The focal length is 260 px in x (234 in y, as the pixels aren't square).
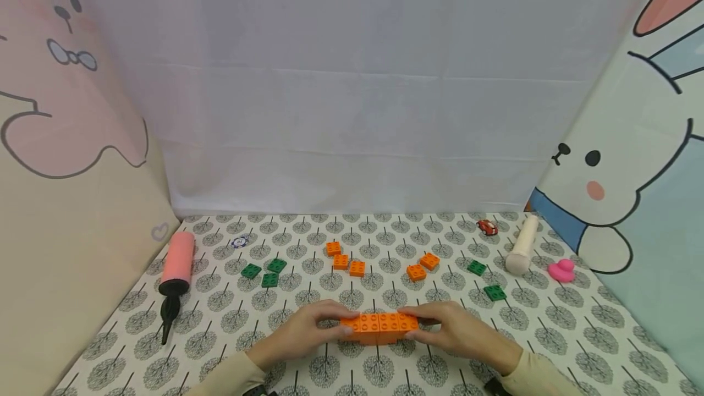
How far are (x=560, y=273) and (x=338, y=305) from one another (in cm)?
48.4

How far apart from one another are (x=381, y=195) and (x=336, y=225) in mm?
150

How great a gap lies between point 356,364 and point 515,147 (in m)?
0.616

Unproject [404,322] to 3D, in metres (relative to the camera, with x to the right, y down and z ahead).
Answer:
(0.083, 0.225, 0.427)

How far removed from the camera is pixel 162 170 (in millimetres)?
660

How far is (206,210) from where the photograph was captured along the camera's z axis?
0.726m

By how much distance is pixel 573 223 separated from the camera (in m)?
0.630

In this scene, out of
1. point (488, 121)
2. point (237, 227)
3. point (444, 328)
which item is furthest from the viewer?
point (237, 227)

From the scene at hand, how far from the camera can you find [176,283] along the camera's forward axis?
1.695ft

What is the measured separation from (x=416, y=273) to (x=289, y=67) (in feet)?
1.741

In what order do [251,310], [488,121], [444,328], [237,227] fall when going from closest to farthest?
[444,328], [251,310], [488,121], [237,227]

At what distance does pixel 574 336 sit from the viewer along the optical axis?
0.468 metres

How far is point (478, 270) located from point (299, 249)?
413 mm

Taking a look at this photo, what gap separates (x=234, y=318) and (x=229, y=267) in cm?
13.7

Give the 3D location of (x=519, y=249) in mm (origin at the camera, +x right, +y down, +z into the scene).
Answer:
(374, 128, 590)

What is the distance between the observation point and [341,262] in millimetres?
586

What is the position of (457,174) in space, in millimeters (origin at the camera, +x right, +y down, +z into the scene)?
(263, -67, 663)

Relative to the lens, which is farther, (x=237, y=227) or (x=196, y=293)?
(x=237, y=227)

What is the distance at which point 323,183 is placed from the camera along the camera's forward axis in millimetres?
678

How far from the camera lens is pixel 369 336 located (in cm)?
44.8

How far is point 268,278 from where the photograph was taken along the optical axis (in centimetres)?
56.3

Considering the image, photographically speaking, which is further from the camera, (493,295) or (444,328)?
(493,295)

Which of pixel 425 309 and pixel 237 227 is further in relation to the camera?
pixel 237 227
